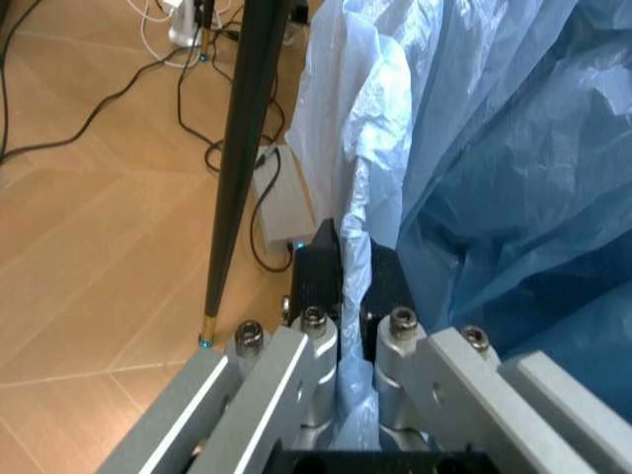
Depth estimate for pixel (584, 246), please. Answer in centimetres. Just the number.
16.6
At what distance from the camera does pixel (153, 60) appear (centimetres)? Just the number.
103.8
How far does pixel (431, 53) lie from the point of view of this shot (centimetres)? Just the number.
14.0
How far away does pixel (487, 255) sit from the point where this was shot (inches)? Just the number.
7.9
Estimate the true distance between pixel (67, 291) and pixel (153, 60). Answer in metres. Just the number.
0.637
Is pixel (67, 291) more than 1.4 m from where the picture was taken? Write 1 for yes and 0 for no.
0
